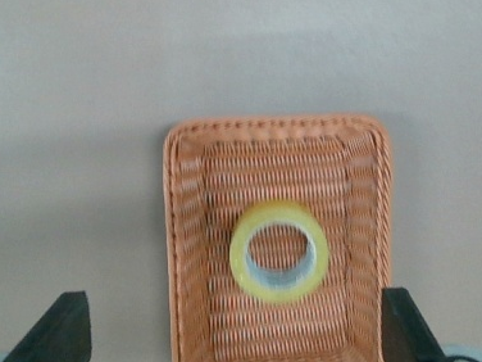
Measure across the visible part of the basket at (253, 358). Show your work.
True size ~ 24.0 cm
Edge pixels: (170, 270), (389, 262)
Size in the image = sqrt((389 - 170)**2 + (270 - 262)**2) = 219 px
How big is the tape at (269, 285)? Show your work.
True size ~ 11.7 cm
Edge pixels: (279, 200), (279, 302)
Size in the image = 302 - 200 = 102 px
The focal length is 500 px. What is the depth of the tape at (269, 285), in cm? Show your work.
Distance = focal length * true size / size in the image = 500 * 11.7 / 102 = 57.4 cm
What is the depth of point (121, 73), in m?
0.574
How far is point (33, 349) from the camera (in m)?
0.115
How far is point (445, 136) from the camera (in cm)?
59.4
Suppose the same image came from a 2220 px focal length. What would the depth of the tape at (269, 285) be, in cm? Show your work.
Distance = focal length * true size / size in the image = 2220 * 11.7 / 102 = 254.6 cm
